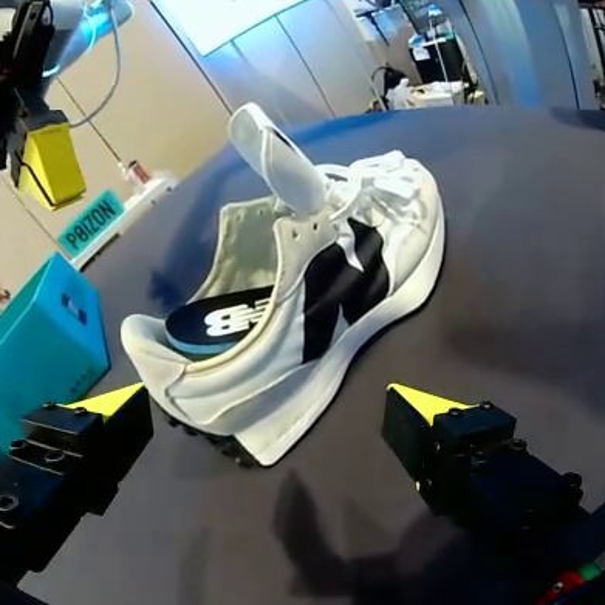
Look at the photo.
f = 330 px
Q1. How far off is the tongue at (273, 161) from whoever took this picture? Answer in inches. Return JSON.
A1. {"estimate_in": 6.3}

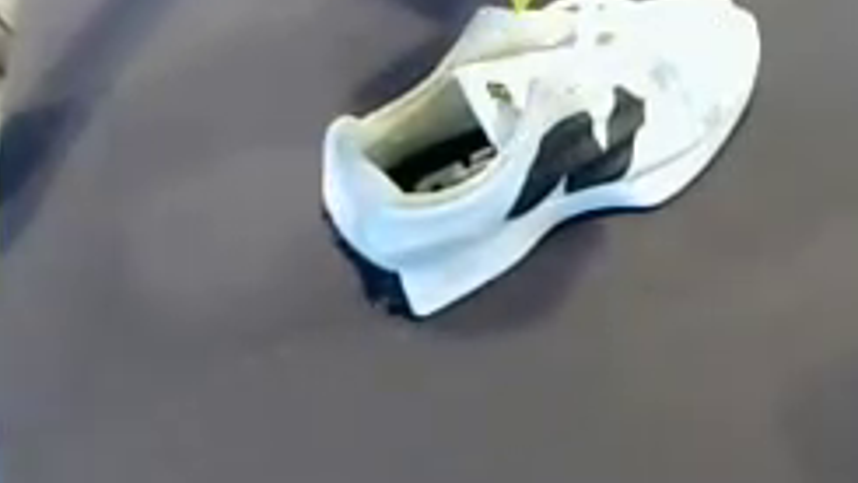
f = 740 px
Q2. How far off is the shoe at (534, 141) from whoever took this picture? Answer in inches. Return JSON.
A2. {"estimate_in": 14.4}

